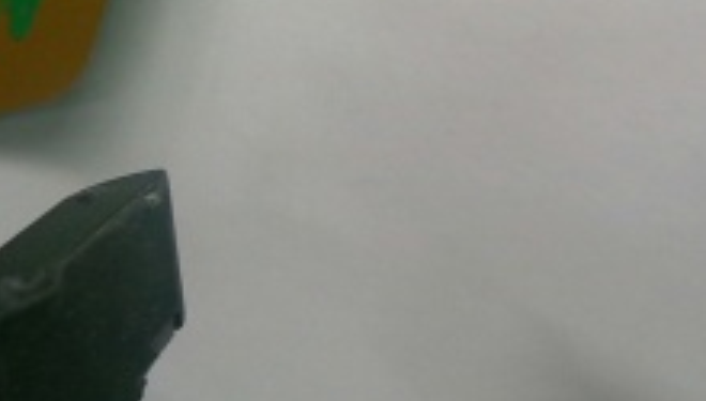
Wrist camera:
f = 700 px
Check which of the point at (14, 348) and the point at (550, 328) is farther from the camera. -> The point at (550, 328)
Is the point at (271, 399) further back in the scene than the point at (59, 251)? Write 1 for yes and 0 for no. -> 1
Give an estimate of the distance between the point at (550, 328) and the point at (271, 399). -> 2.3 inches
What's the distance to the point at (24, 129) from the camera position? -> 7.2 inches
